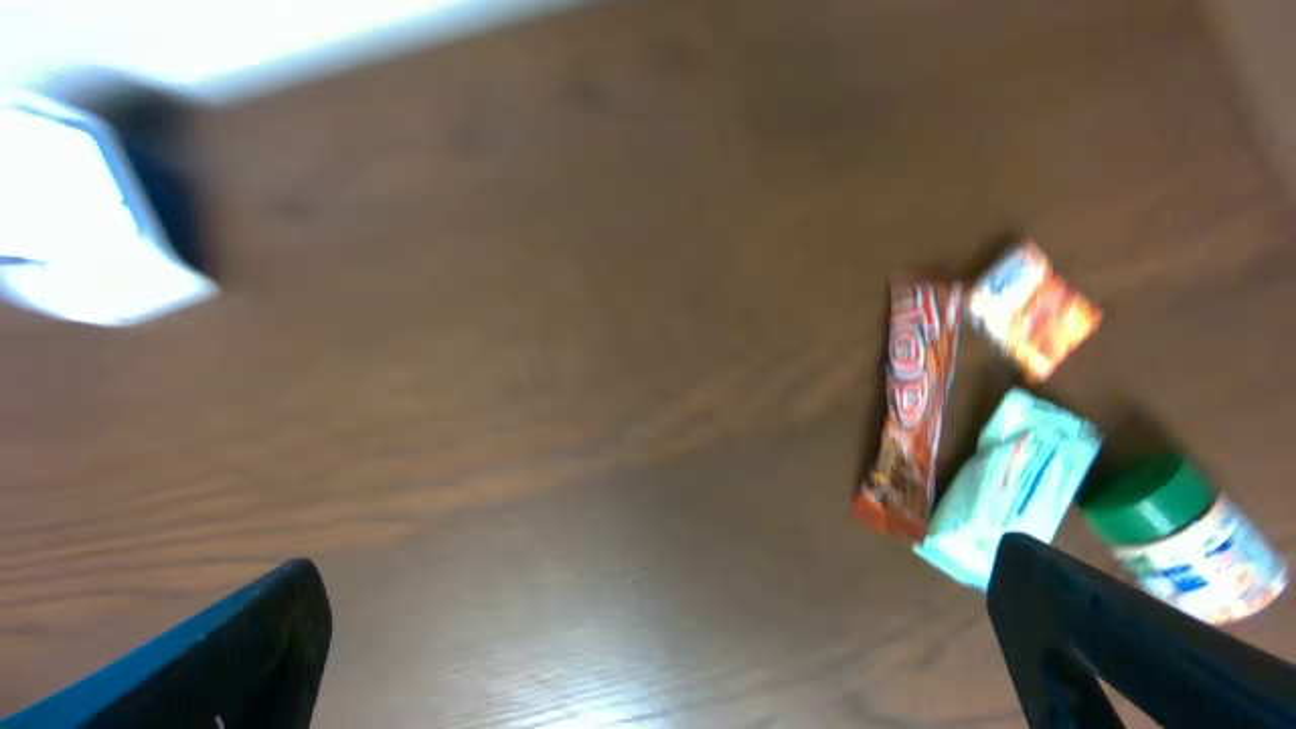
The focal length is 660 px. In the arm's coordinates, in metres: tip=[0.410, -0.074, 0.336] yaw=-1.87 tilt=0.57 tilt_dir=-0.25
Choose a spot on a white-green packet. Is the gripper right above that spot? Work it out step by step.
White-green packet: pixel (1015, 487)
Going straight down, the gripper lands at: (657, 488)
Error right in the picture ≈ 0.219 m
Error up in the picture ≈ 0.005 m
Picture right, in the arm's axes = (cos(yaw), sin(yaw)) = (cos(-1.87), sin(-1.87)) = (-0.295, -0.956)
Picture up, in the arm's axes = (-sin(yaw), cos(yaw)) = (0.956, -0.295)
Move = error right × picture right + error up × picture up = 0.219 × (-0.295, -0.956) + 0.005 × (0.956, -0.295) = (-0.060, -0.211) m
Goal = tip + move = (0.410, -0.074) + (-0.060, -0.211) = (0.350, -0.285) m
Length of the move = √((-0.060)² + (-0.211)²) = 0.219 m
Lined up (within 0.02 m)? 0.219 ≥ 0.02, so no
